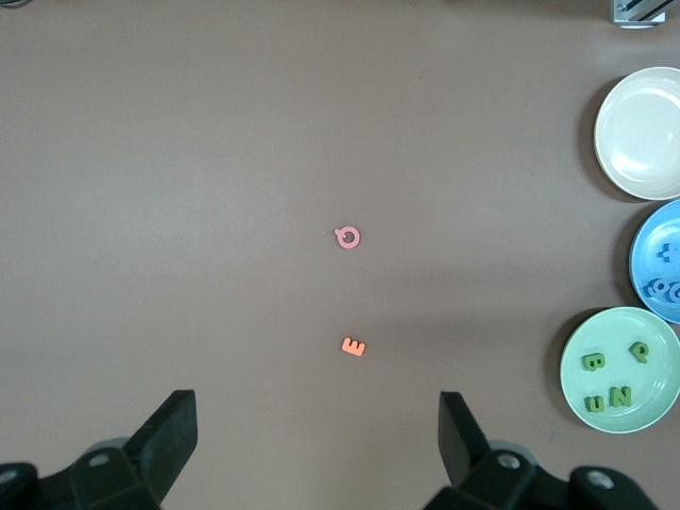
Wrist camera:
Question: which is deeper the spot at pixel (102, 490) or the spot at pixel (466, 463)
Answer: The spot at pixel (466, 463).

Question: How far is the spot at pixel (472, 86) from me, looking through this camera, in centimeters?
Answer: 62.7 cm.

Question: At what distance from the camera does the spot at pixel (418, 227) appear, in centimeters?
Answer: 63.2 cm.

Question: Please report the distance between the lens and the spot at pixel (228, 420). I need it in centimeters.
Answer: 63.0 cm.

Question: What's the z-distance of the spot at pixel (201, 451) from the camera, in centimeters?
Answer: 63.0 cm.

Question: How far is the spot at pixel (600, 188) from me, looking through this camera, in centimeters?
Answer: 64.5 cm.

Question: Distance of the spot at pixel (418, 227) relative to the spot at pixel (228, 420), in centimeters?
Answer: 41.4 cm.

